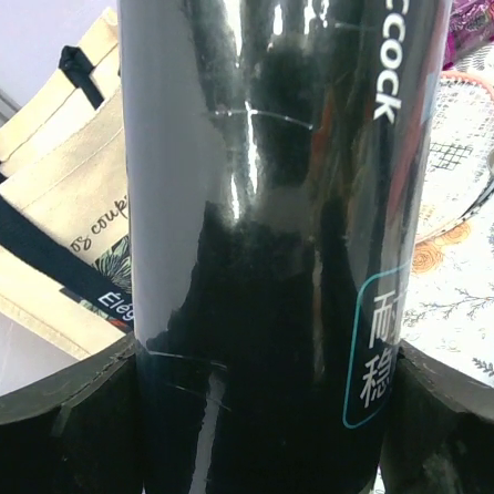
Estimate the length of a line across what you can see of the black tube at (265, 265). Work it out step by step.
Actual size: about 5.5 cm
Edges: (133, 265), (409, 265)
Size in pixels = 409 - 133 = 276 px
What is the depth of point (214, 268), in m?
0.074
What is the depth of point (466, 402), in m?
0.076
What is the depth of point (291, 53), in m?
0.063
